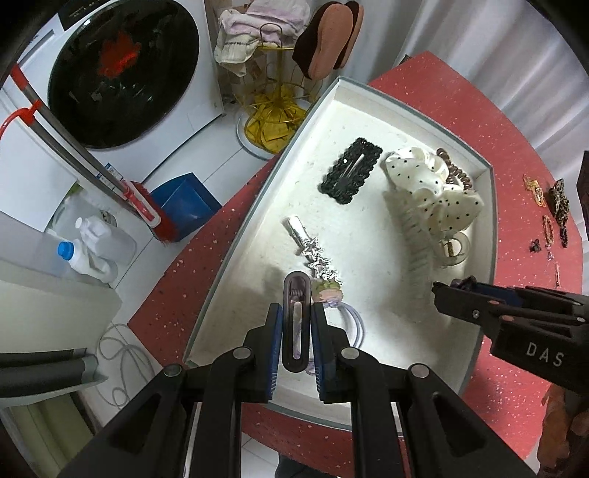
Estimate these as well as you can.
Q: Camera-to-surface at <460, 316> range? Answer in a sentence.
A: Relative to the camera, the surface at <460, 316> sits at a depth of 117 millimetres.
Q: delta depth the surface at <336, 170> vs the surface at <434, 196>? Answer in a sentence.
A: The camera's distance to the surface at <336, 170> is greater than its distance to the surface at <434, 196> by 31 millimetres.
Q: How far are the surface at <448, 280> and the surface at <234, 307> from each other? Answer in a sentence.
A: The direct distance between the surface at <448, 280> and the surface at <234, 307> works out to 187 millimetres.
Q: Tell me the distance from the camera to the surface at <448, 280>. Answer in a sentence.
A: The range from the camera to the surface at <448, 280> is 178 millimetres.
